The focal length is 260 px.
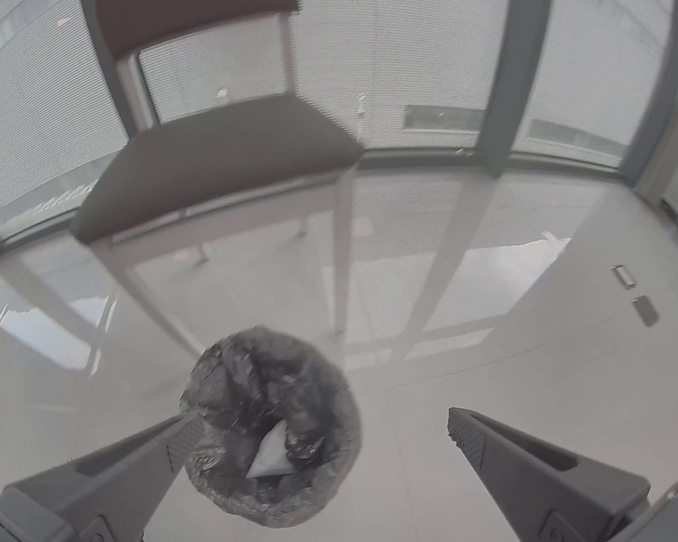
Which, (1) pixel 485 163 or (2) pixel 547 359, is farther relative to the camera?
(1) pixel 485 163

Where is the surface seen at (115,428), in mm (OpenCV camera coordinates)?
(-538, 377, 426)

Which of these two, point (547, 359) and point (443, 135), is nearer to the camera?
point (547, 359)

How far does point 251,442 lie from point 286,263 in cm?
51.6

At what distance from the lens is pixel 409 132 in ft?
3.54

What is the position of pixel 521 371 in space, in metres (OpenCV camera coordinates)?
(0.456, 0.241, 0.540)

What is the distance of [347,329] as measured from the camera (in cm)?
62.6

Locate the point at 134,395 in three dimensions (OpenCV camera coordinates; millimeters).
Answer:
(-509, 305, 488)

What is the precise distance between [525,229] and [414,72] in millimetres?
753

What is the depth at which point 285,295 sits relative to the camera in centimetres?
69.0

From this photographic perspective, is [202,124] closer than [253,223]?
No

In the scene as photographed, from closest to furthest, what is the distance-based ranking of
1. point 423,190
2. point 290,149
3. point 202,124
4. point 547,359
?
point 290,149 < point 202,124 < point 547,359 < point 423,190

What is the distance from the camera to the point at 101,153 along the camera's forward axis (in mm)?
809

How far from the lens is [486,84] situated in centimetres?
92.4

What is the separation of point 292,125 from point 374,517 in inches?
26.45

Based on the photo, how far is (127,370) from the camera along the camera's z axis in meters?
0.53

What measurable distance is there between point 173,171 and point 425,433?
2.040 ft

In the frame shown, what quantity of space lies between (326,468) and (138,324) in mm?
682

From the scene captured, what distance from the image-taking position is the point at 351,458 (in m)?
0.27

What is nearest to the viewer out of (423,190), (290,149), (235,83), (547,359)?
(290,149)

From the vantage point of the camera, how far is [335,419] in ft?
0.95

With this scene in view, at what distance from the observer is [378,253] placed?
79.0 centimetres

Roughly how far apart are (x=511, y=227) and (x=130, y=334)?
4.375 feet
